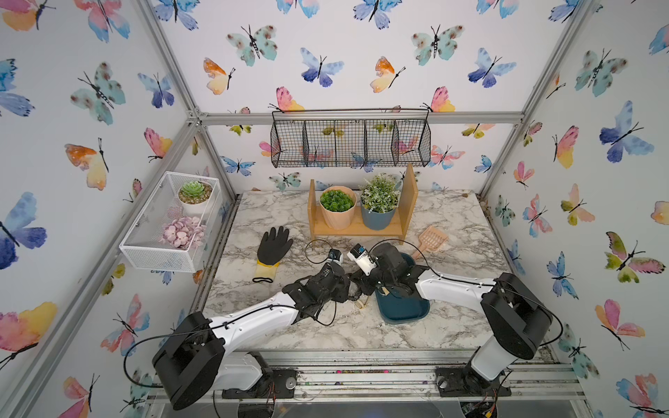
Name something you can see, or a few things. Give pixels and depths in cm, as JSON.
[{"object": "pink pot green plant", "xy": [338, 204], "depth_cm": 93.0}, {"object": "black wire basket", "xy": [404, 138], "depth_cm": 99.6}, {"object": "pink artificial flowers", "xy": [185, 232], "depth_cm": 63.9}, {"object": "white pot succulent", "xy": [193, 197], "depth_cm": 72.7}, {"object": "wooden shelf", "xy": [411, 183], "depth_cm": 85.6}, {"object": "blue pot flowering plant", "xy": [379, 196], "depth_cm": 90.2}]
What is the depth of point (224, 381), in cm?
52.3
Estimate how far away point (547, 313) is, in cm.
48.0
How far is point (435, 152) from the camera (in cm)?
110.8
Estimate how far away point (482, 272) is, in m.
0.985
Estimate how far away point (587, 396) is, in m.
0.729
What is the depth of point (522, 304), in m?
0.504
